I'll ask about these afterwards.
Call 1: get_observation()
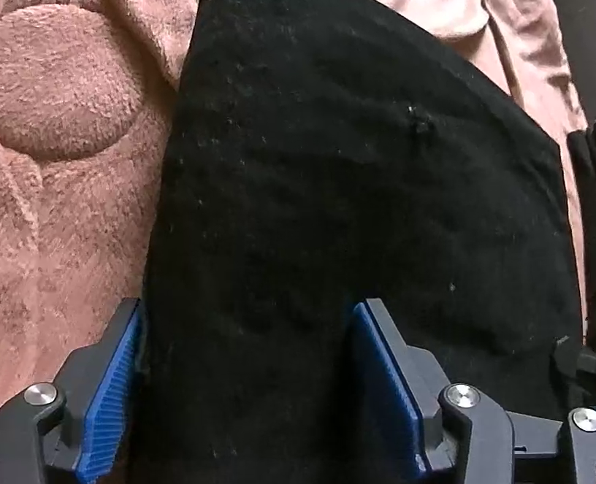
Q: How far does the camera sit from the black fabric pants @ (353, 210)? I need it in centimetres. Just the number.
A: 13.1
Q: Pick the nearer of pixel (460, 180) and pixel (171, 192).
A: pixel (171, 192)
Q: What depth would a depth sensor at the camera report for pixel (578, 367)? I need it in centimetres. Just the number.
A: 19.0
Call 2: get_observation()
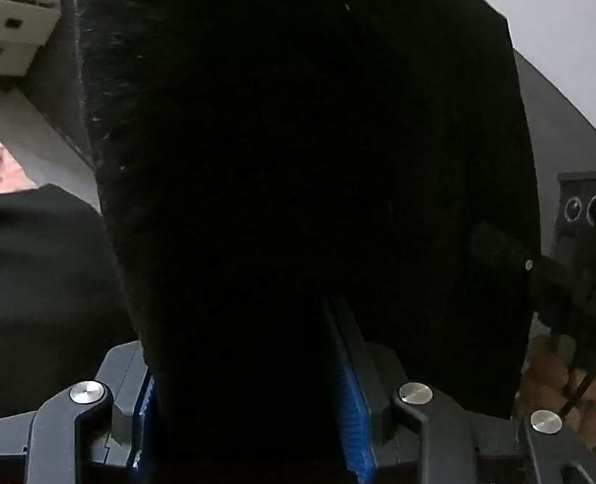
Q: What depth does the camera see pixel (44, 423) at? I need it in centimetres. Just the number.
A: 6.6
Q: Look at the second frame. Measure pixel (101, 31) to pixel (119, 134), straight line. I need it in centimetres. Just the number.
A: 2.6
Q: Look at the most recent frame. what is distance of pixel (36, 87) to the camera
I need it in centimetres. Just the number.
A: 135.8
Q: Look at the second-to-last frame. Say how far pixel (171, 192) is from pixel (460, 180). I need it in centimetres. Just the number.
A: 10.3
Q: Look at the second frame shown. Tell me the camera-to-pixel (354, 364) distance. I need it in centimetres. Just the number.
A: 9.3
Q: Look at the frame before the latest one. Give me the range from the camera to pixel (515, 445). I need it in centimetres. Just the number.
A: 7.1
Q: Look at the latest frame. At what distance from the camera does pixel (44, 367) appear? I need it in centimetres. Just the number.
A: 31.1
